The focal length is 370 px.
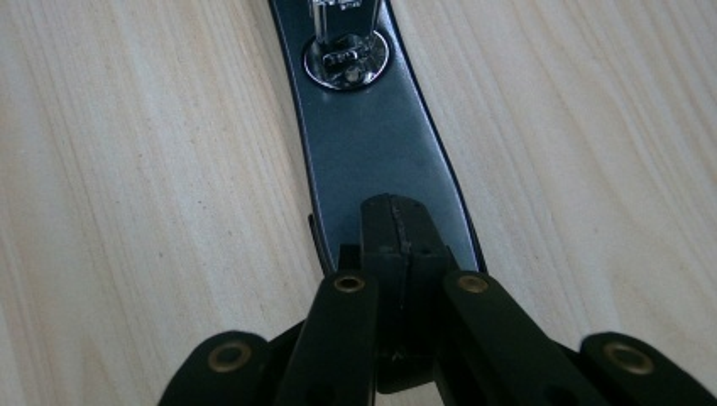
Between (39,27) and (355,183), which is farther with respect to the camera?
(39,27)

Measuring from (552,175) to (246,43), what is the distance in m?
0.121

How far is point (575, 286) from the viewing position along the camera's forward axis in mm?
128

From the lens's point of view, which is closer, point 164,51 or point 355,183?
point 355,183

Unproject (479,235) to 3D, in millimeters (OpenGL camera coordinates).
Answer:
(43, -12, -129)

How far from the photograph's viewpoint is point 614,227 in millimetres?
131

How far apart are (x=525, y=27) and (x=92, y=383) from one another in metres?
0.197

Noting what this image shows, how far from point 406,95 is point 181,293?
0.333 feet

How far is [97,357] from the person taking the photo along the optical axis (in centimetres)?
12.0

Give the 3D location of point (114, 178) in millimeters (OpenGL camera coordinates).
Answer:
(-85, 8, -127)

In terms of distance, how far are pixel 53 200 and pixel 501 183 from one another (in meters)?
0.156

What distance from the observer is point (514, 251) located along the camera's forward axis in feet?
0.423

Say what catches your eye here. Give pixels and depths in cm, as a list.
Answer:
- silver rivet [347, 58]: 11.4 cm

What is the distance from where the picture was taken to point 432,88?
135mm

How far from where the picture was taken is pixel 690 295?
12.9cm

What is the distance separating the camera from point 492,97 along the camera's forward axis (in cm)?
13.5

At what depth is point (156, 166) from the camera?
0.128m
